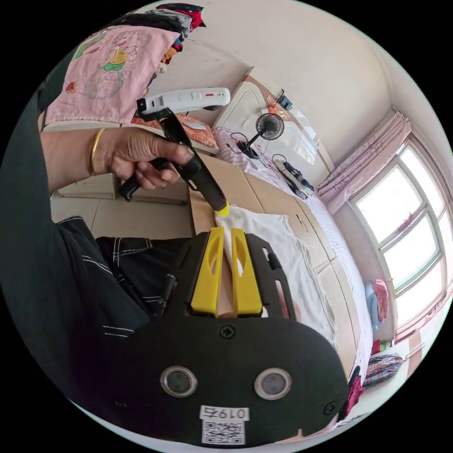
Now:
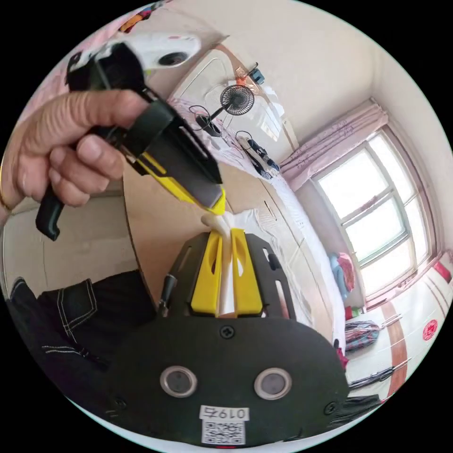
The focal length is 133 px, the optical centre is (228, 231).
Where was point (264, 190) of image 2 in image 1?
[297, 206]
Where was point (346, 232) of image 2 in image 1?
[384, 257]
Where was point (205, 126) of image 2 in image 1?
[244, 150]
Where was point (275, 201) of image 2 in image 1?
[307, 216]
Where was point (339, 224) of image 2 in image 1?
[377, 249]
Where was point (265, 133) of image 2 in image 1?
[302, 157]
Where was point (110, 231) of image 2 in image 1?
[156, 231]
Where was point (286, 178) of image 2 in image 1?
[323, 201]
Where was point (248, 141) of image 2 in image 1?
[284, 163]
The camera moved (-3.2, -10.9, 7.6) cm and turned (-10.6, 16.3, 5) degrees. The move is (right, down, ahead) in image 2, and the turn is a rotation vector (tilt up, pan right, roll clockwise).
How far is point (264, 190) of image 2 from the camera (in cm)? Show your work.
Same point in image 1: (297, 206)
Lens distortion: too large to triangulate
Depth by eye ≈ 94.3 cm
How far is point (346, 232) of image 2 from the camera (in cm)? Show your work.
Same point in image 1: (384, 257)
Lens distortion: too large to triangulate
Depth by eye ≈ 231.8 cm
